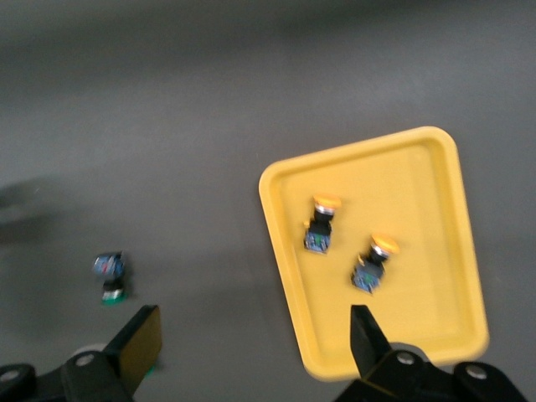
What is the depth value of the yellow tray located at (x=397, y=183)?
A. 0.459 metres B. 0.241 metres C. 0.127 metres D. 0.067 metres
A

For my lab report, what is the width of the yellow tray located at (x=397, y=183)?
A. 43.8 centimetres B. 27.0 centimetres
B

